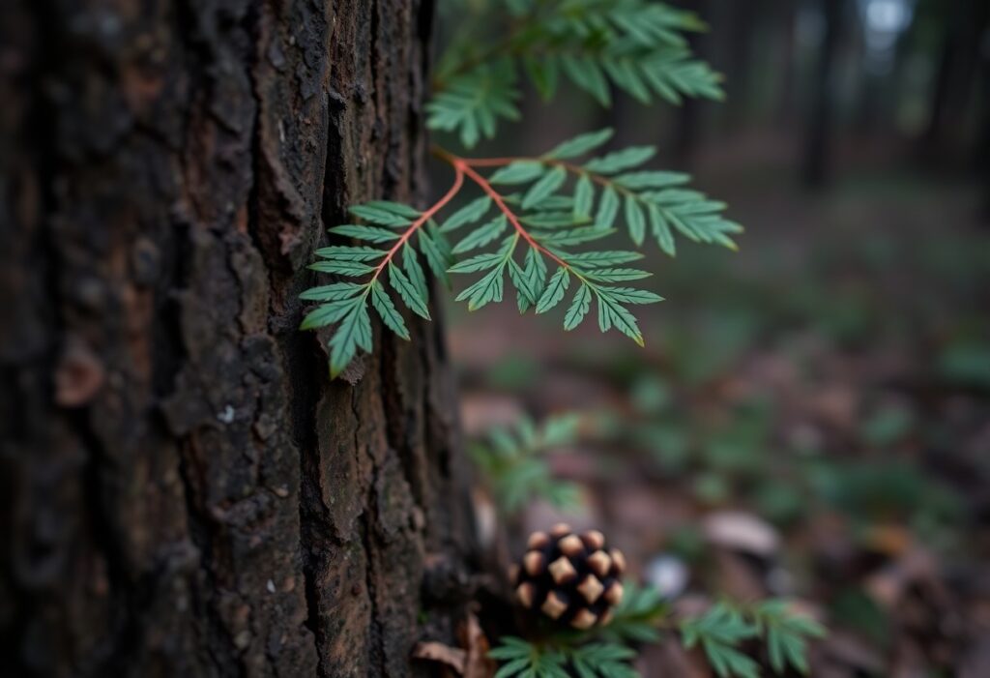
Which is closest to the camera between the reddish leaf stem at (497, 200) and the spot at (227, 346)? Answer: spot at (227, 346)
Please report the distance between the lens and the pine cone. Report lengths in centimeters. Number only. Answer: 33.7
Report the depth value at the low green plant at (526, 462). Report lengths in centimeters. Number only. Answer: 44.7
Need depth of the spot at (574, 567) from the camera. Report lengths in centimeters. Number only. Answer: 34.1
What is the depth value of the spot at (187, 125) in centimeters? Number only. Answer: 23.7
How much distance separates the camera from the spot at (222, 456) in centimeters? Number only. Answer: 25.5
